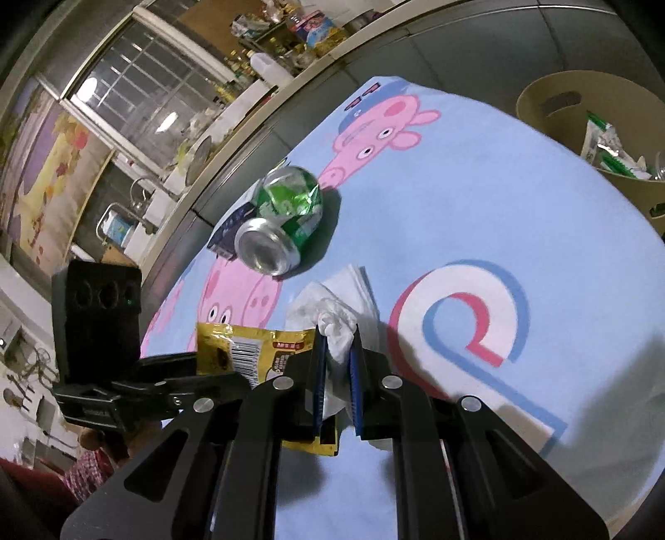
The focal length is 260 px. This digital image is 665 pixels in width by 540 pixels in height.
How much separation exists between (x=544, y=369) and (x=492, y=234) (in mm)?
73

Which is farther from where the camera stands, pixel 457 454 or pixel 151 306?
pixel 151 306

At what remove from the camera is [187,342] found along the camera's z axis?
33.4 centimetres

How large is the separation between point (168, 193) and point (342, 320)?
4.321ft

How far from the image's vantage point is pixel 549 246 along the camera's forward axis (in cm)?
8.9

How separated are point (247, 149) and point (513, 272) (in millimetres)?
869

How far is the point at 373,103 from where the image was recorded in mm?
314

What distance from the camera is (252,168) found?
796mm

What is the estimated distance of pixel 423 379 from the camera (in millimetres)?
108

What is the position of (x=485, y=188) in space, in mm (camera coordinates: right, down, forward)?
(90, -49, 128)

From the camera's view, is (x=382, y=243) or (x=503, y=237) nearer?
(x=503, y=237)

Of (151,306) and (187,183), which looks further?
(187,183)

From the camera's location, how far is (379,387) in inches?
3.03

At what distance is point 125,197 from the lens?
1080mm

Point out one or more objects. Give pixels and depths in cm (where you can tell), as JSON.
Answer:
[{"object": "dark blue box", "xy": [228, 225], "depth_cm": 29.8}, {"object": "yellow snack wrapper", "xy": [233, 349], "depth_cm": 13.9}, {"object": "light blue tablecloth", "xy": [477, 199], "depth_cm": 13.0}, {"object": "crumpled white tissue", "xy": [319, 309]}, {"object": "crushed green can", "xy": [286, 219], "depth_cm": 19.7}, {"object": "checkered sleeve", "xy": [91, 466]}]

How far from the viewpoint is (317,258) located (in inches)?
8.29

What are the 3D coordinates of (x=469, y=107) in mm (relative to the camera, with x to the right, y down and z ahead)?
(116, -142, 165)

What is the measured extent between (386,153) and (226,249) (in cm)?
24.1
